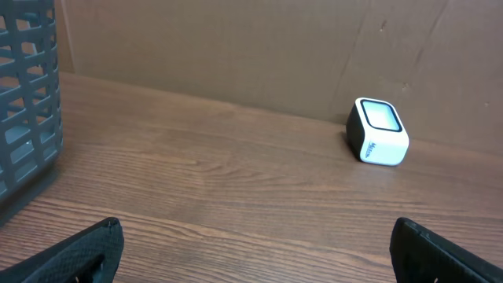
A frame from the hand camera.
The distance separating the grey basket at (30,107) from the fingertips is 26 centimeters.
